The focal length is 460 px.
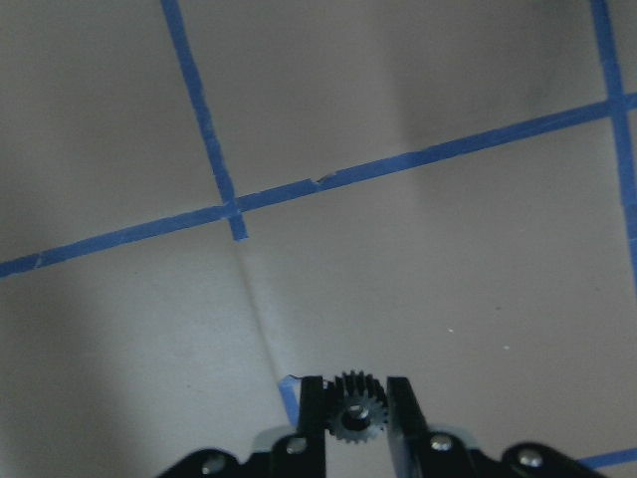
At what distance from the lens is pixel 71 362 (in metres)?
0.328

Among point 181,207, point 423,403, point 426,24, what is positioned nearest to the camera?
point 426,24

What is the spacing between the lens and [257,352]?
0.321 metres

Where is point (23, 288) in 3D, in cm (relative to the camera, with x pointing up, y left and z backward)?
(-3.4, 20.5, -31.8)

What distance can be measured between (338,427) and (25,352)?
0.964 feet

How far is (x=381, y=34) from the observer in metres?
0.275

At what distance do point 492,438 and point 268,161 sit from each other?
0.247m

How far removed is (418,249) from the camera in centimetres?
30.1

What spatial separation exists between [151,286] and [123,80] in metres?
0.134

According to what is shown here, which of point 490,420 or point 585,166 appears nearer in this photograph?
point 585,166

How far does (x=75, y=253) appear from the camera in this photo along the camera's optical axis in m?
0.311

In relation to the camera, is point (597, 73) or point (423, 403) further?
point (423, 403)

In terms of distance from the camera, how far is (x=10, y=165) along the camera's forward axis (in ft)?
0.987

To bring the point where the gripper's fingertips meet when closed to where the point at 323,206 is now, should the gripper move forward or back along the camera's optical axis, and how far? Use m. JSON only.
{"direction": "forward", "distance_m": 0.138}

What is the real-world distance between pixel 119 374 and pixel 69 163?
15.0cm

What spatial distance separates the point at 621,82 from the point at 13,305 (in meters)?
0.421

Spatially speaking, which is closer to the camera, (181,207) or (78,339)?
(181,207)

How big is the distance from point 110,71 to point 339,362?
240 millimetres

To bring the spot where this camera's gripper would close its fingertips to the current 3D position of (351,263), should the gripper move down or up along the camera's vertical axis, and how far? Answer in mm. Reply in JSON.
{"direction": "up", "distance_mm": 42}

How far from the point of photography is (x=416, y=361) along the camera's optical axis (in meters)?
0.317

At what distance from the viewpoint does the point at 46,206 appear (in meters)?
0.306

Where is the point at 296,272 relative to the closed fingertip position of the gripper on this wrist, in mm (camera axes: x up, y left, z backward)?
(36, 28, -148)

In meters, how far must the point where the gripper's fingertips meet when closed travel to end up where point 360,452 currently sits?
0.195

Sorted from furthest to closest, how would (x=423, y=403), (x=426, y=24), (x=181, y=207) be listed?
1. (x=423, y=403)
2. (x=181, y=207)
3. (x=426, y=24)

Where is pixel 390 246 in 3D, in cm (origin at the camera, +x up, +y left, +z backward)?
(-0.5, -4.6, -30.2)

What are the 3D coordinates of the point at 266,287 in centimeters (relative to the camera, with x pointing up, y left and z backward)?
(-3.2, 3.6, -31.1)

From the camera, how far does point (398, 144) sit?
11.35 inches
